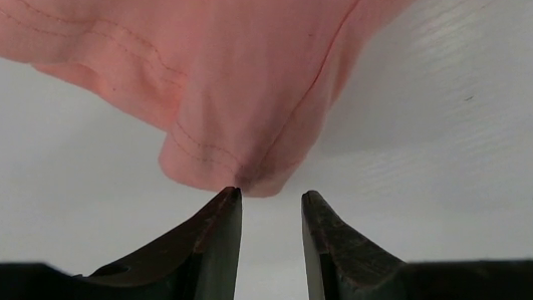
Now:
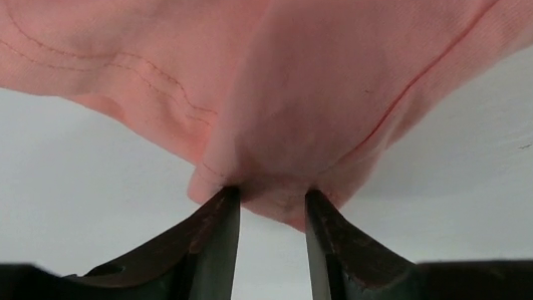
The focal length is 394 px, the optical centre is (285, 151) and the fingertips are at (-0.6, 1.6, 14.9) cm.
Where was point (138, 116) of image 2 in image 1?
[113, 83]
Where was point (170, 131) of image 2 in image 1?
[143, 96]
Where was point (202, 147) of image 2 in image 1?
[174, 112]
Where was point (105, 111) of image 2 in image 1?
[80, 83]
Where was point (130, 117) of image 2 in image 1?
[106, 85]
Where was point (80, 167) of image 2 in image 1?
[68, 151]
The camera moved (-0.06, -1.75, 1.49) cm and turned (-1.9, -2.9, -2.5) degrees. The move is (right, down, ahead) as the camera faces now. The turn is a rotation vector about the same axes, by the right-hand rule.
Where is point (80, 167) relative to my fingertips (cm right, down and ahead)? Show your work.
Match in image 1: (68, 151)
Lens distortion: small
Without the rotation = (68, 151) rotated by (1.9, 2.9, 2.5) degrees = (94, 129)
Shift in y = 129 - 167 = -38 px
Pixels from centre = 129 - 151 = -22 px
Depth = (focal length · move down - pixels from centre · move ahead) / shift = (394 · (-1.75) - (-22) · 1.49) / (-38) = (-689.5 - (-32.78)) / (-38) = -656.72 / (-38) = 17.3 cm
Right of the camera = (x - centre x) · depth / focal length = (80 - 285) · 17.3 / 394 = -9.0 cm
Down from the camera = (y - centre y) · depth / focal length = (167 - 151) · 17.3 / 394 = 0.7 cm
From the fingertips = (right, down, depth) - fingertips = (-9.0, 0.7, 17.3) - (-0.6, 1.6, 14.9) = (-8.4, -0.9, 2.4) cm
Between the fingers? no
